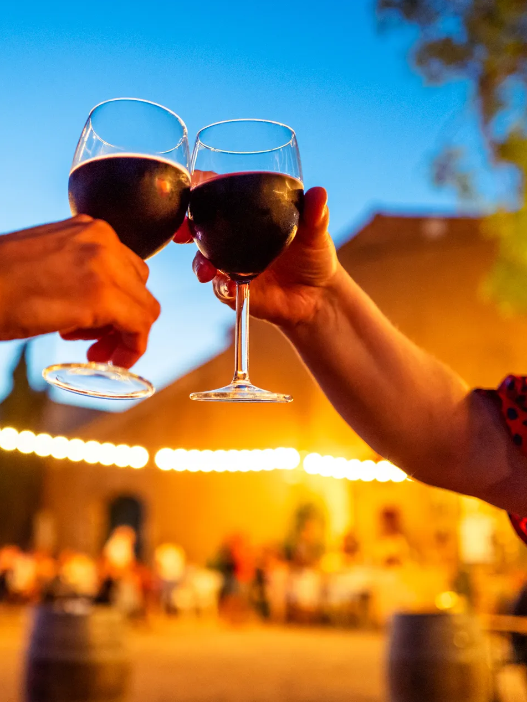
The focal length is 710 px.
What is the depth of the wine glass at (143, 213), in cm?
92.2
